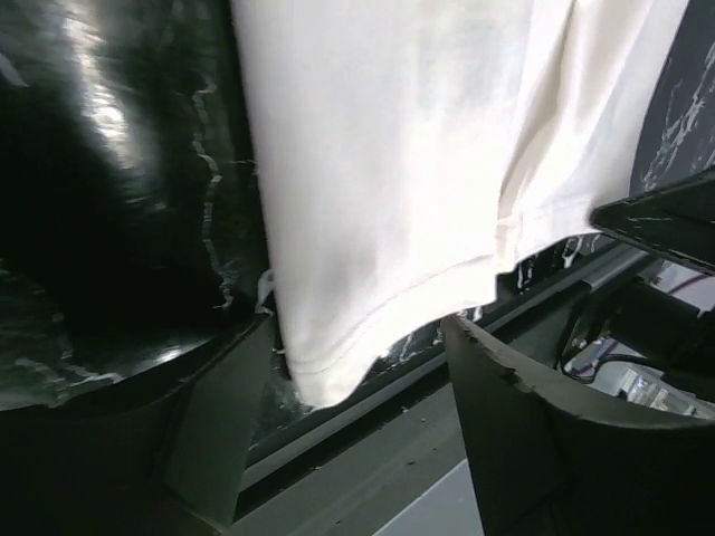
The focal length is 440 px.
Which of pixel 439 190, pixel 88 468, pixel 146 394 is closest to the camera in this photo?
pixel 88 468

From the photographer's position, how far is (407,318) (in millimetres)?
195

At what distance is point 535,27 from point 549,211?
0.350 feet

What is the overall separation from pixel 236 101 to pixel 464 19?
0.250ft

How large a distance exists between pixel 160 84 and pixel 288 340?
92 mm

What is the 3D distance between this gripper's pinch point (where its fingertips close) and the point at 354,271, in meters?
0.023

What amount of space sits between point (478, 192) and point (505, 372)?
4.31 inches

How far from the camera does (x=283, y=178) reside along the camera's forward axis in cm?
12.5

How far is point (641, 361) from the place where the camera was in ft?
1.335

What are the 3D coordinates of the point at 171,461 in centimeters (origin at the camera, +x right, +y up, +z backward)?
(-3.4, -3.4, -7.7)

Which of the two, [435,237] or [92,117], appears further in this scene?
[435,237]

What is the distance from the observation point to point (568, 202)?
0.824ft

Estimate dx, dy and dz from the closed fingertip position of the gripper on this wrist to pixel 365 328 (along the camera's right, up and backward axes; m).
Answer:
(0.005, -0.004, -0.028)

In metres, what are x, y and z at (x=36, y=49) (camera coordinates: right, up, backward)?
(-0.061, 0.042, -0.082)

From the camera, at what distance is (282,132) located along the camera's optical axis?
118 mm

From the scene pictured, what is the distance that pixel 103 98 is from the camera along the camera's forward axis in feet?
0.301

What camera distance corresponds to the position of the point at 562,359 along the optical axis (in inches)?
15.42

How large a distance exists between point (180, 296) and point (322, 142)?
0.061 metres

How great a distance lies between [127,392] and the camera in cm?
8.1

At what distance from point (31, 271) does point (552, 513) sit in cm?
11.7

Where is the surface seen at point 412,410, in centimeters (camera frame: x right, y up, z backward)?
(3.2, -8.2, -25.8)

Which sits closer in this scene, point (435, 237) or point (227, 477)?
point (227, 477)

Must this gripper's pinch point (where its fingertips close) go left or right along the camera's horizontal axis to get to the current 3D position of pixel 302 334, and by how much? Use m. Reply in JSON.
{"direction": "left", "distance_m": 0.019}

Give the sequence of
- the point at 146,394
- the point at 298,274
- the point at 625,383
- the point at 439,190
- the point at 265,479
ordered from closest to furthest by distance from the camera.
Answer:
1. the point at 146,394
2. the point at 298,274
3. the point at 439,190
4. the point at 265,479
5. the point at 625,383

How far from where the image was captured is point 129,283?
11.4cm

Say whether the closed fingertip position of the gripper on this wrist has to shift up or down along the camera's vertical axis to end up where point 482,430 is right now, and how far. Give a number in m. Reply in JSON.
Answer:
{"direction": "down", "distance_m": 0.019}

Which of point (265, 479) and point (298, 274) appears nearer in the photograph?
point (298, 274)
